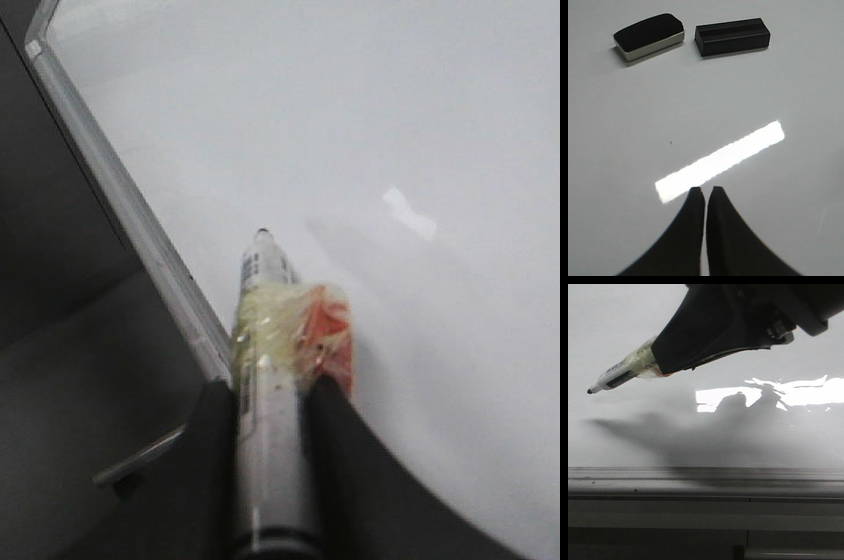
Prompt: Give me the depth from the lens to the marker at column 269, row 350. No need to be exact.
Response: 11 cm

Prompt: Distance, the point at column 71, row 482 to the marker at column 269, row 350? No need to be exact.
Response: 112 cm

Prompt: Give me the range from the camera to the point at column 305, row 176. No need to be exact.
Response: 22 cm

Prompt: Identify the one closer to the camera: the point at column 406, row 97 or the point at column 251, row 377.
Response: The point at column 251, row 377

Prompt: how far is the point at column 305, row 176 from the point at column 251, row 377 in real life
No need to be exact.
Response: 13 cm

